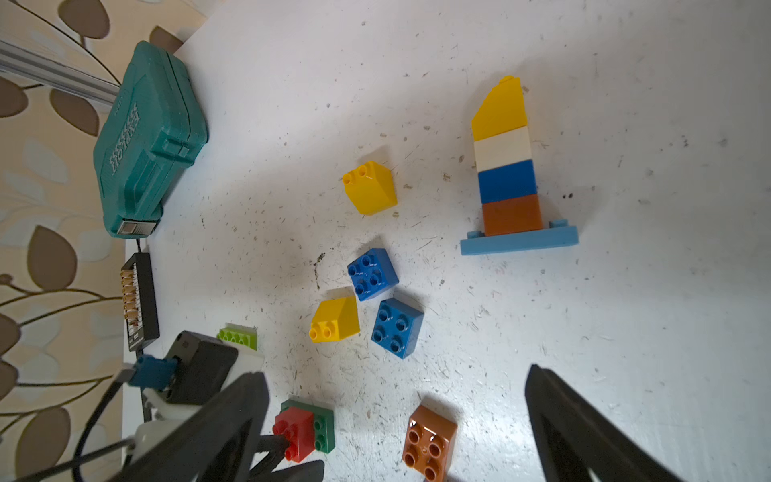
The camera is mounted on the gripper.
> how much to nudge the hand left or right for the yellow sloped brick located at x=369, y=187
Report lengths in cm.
left: 2.0 cm
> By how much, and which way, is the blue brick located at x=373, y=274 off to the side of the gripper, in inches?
left: 0.6 in
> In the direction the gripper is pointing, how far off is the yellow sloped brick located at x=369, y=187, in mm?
152 mm
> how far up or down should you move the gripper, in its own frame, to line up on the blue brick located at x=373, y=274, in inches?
down: 1.4 in
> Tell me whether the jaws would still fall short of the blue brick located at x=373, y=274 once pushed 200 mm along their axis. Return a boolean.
false
